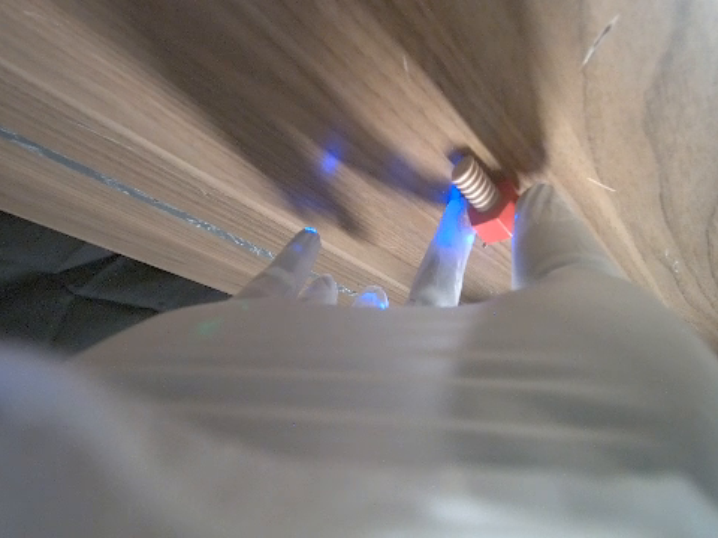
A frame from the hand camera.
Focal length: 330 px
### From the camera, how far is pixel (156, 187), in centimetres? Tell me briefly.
Roughly 23.9 cm from the viewpoint.

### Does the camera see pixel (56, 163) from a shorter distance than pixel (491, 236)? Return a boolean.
false

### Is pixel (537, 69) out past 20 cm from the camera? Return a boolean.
false

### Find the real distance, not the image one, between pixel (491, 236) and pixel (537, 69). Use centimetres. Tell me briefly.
Roughly 6.0 cm in a straight line.

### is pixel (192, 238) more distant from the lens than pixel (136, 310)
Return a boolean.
false

